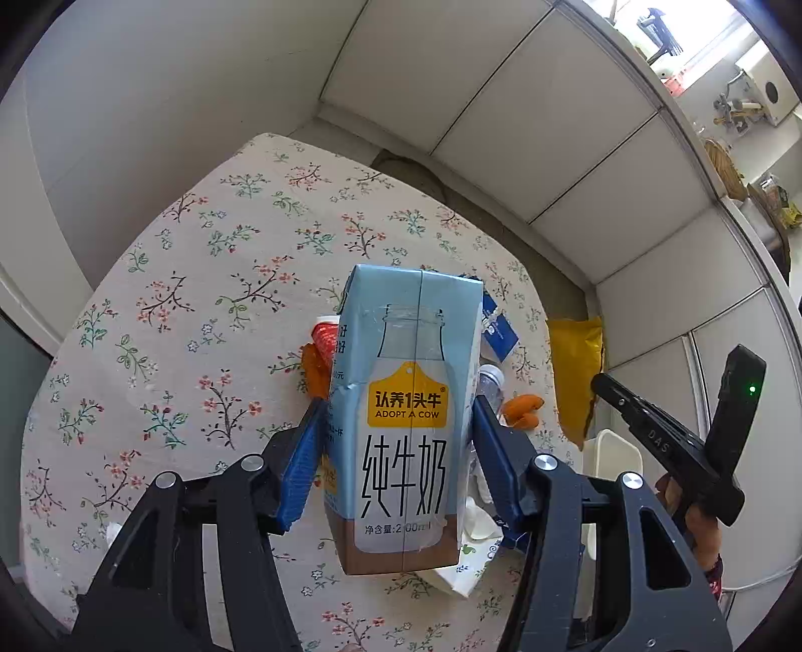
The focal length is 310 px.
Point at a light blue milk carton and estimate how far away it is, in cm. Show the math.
Location: (410, 327)
Edge pixels: (329, 416), (468, 429)
Size in pixels = √((468 − 329)² + (429 − 416)²) = 140 px
Real size ≈ 4.8 cm
Distance = focal length × real size / size in pixels = 310 × 4.8 / 140 = 10.6 cm
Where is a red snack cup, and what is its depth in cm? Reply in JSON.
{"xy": [324, 333], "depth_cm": 22.7}
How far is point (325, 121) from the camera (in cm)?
84.5
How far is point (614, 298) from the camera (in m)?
0.957
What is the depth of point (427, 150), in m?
0.848
